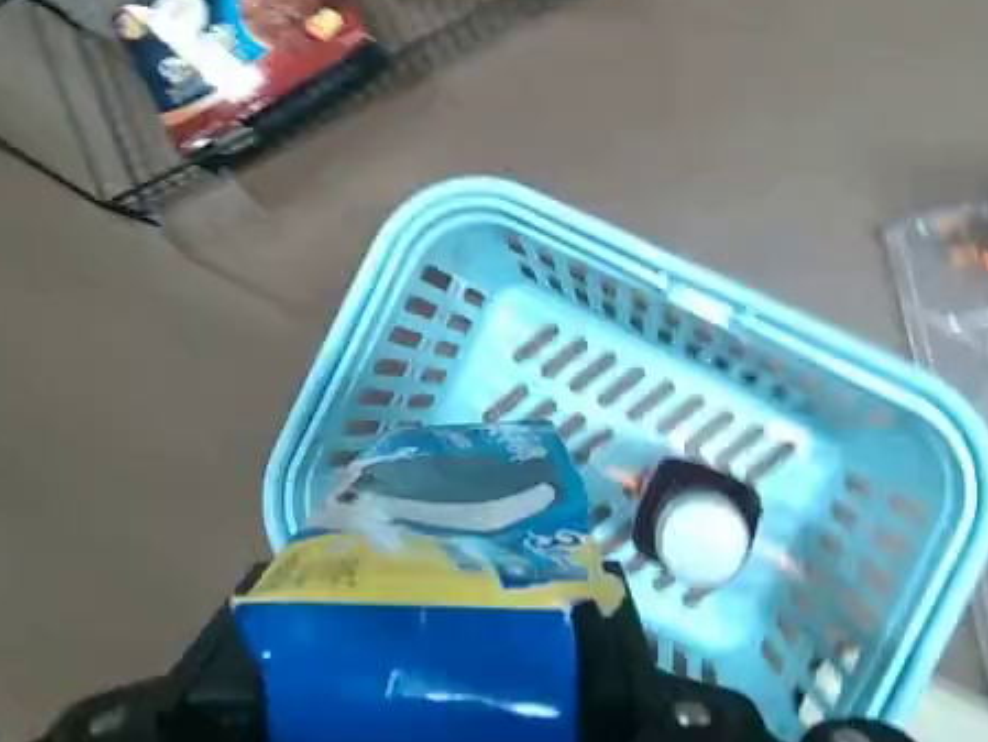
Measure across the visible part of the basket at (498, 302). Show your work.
Actual size ~ 31.9 cm
Edge pixels: (328, 336), (958, 613)
Size in the image = sqrt((958 - 328)**2 + (613 - 336)**2) = 688 px
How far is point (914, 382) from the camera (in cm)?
38.4
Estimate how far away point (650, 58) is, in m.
0.60
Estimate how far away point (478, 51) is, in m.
0.62
